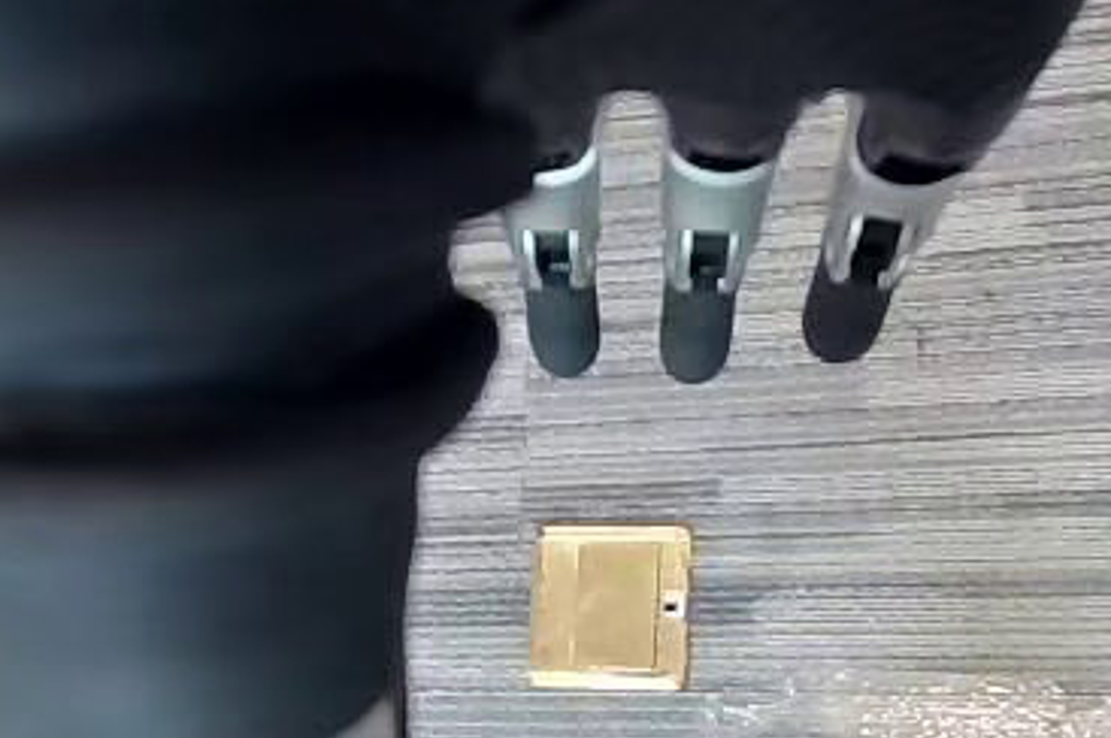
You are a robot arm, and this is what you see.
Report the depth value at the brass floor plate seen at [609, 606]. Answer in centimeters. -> about 62.1 centimeters
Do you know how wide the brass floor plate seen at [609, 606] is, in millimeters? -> about 111 millimeters
